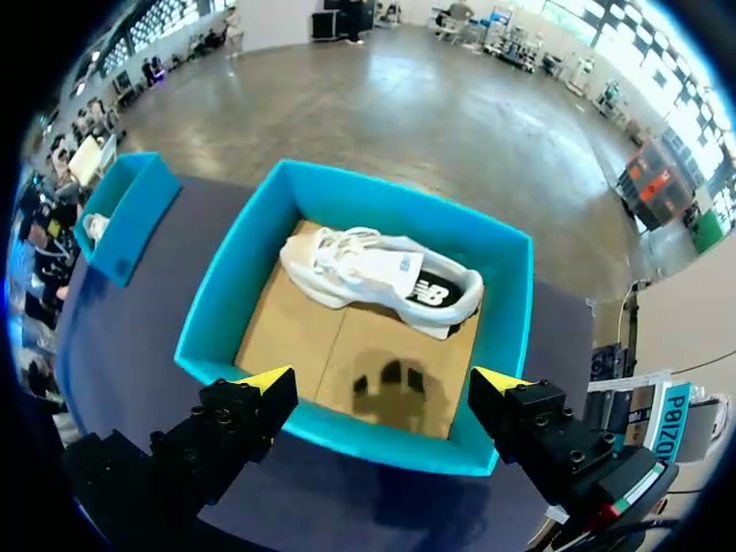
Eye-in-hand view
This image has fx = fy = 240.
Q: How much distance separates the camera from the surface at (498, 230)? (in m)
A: Close to 0.291 metres.
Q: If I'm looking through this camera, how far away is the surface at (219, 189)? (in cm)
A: Roughly 44.4 centimetres.
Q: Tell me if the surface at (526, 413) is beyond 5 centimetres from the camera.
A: Yes.
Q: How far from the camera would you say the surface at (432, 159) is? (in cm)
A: 163.2 centimetres.
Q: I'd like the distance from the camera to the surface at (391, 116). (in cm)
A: It's roughly 181.7 centimetres from the lens.
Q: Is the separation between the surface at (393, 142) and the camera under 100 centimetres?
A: No.
